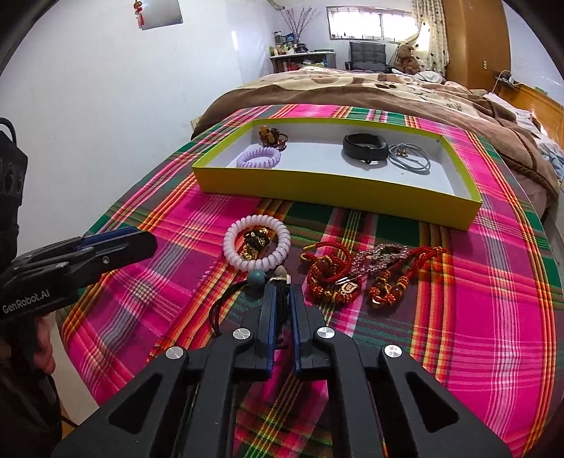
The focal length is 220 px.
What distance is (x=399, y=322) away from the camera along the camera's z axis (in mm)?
108

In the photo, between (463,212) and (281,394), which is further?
(463,212)

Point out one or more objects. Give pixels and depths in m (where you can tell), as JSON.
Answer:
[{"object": "lilac coil bracelet", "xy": [258, 158]}, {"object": "plaid bedspread", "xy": [458, 317], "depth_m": 0.098}, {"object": "black corded charm", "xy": [259, 282]}, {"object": "pale pink coil bracelet", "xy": [256, 247]}]

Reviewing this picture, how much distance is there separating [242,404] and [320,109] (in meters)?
0.491

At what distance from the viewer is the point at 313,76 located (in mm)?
964

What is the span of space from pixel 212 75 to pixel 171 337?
2.058 metres

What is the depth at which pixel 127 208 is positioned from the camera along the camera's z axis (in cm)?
24.3

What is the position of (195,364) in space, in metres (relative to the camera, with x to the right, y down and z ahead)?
(-0.031, 0.047, 0.064)

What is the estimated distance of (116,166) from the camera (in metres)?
1.028

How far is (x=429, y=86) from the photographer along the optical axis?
85.3 cm

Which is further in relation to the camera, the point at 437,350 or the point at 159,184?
the point at 159,184

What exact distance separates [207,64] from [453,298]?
2099 mm

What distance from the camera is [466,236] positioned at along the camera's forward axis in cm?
13.7

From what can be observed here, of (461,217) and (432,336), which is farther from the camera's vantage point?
(461,217)

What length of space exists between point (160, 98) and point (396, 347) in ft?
5.653

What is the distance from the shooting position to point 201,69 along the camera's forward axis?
132.5 centimetres

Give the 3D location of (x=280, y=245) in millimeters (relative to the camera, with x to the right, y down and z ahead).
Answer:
(0, 6, 155)

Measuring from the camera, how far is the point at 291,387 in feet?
0.305
